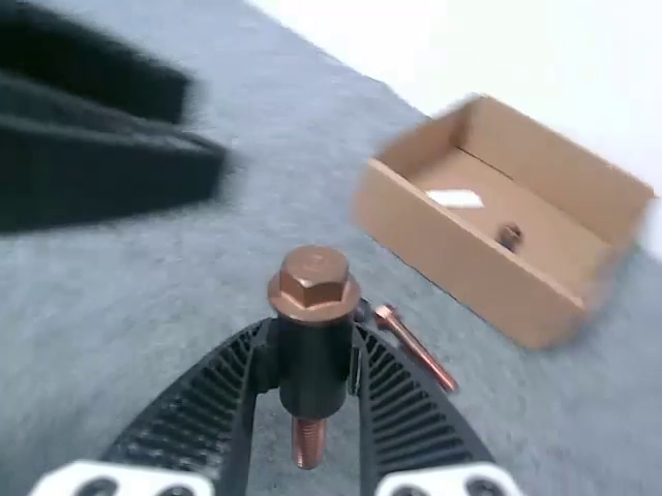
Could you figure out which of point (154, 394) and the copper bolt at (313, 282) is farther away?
Point (154, 394)
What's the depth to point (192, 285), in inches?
13.0 inches
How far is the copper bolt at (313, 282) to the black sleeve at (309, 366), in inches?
1.0 inches
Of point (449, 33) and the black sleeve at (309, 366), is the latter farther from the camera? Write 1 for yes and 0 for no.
0
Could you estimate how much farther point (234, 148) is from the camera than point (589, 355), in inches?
3.2 inches
